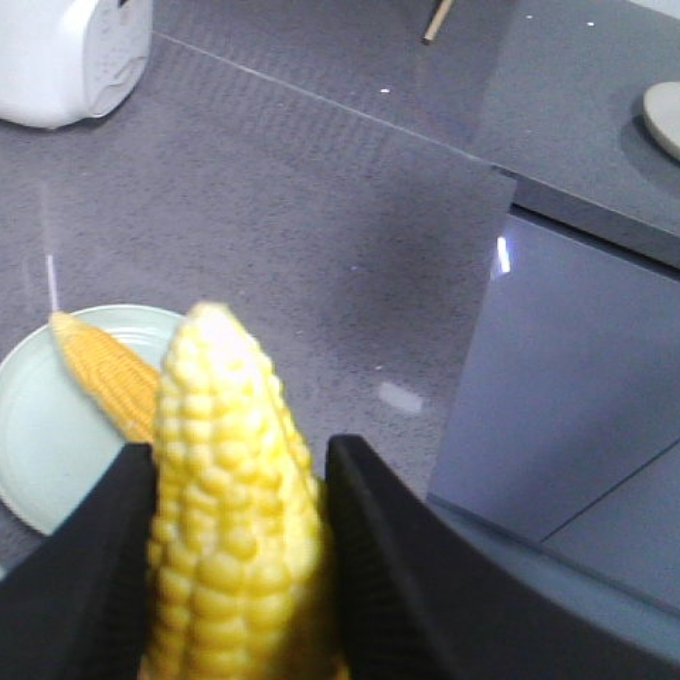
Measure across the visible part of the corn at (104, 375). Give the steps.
Real size ≈ 4.2 cm
Opposite edges: (87, 390), (132, 351)
Apparent size = √((132 - 87)² + (390 - 351)²) = 60 px
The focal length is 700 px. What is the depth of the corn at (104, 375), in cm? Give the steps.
Distance from the camera = focal length × real size / apparent size = 700 × 4.2 / 60 = 49.0 cm
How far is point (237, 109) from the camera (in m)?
0.799
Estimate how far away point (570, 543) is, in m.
1.269
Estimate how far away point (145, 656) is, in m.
0.095
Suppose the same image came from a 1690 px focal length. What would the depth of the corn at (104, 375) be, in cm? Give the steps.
Distance from the camera = focal length × real size / apparent size = 1690 × 4.2 / 60 = 118.3 cm
